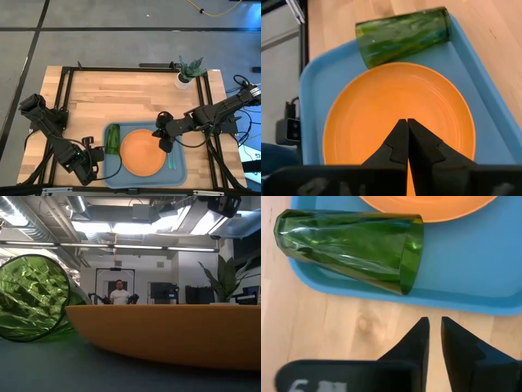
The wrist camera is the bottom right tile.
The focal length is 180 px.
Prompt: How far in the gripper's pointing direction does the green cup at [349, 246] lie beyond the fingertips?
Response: About 10.1 centimeters, forward only.

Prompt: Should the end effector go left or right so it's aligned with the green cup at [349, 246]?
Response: Left!

